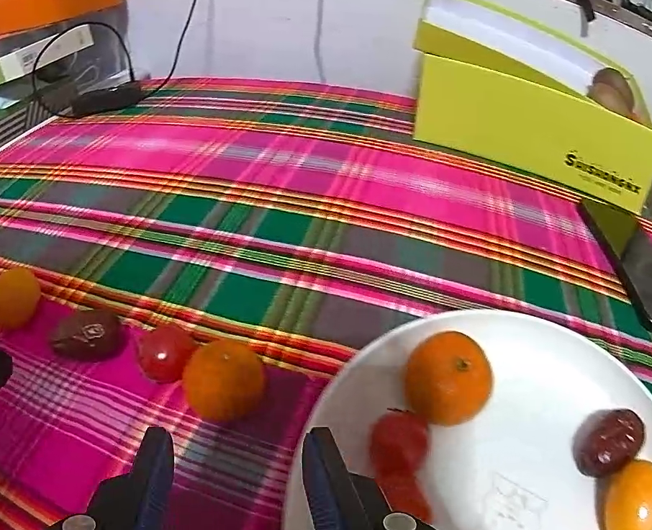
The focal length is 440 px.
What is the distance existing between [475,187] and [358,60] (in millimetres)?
384

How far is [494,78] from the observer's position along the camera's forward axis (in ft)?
1.243

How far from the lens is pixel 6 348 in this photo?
200mm

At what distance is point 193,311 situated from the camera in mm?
234

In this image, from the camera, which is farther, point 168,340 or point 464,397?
point 168,340

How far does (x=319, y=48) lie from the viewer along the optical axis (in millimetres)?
661

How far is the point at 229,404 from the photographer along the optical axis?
16.6 centimetres

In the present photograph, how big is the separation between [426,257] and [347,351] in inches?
3.93

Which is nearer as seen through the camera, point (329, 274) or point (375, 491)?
point (375, 491)

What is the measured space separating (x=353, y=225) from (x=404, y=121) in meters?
0.248

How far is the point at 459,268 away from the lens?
281 mm

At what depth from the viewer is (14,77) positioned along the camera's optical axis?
0.420 meters

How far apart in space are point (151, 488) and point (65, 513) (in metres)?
0.101

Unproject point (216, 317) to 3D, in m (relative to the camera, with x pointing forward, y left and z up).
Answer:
(0.231, 0.059, -0.028)

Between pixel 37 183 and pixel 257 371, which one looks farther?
pixel 37 183

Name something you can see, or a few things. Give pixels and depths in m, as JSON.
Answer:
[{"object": "white plate", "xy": [524, 493], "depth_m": 0.158}]

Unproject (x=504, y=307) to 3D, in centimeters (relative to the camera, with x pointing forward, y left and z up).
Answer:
(25.7, -11.1, -2.2)

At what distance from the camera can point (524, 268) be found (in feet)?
0.953
